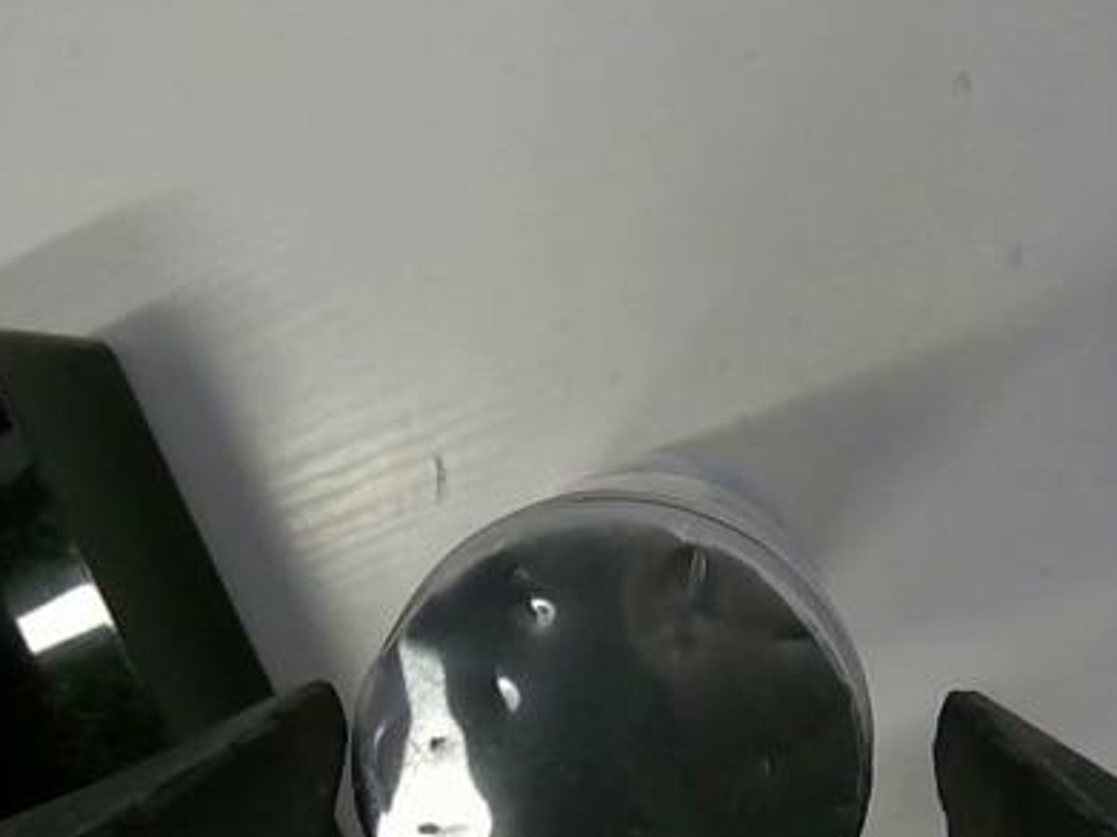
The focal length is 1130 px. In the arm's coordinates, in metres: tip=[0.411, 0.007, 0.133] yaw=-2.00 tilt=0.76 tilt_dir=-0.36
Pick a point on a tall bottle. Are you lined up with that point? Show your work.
Tall bottle: at (618, 738)
Spot straight below the gripper: (634, 715)
Error right in the picture ≈ 0.002 m
Error up in the picture ≈ 0.005 m, ignoring height (the point only appears below the landing spot because of the viewpoint)
Picture right, in the arm's axes = (cos(yaw), sin(yaw)) = (cos(-2.00), sin(-2.00)) = (-0.416, -0.909)
Picture up, in the arm's axes = (-sin(yaw), cos(yaw)) = (0.909, -0.416)
Move = error right × picture right + error up × picture up = 0.002 × (-0.416, -0.909) + 0.005 × (0.909, -0.416) = (0.004, -0.004) m
Goal = tip + move = (0.411, 0.007) + (0.004, -0.004) = (0.415, 0.003) m
Length of the move = √(0.004² + (-0.004)²) = 0.006 m
Lined up (within 0.02 m)? 0.006 < 0.02, so yes
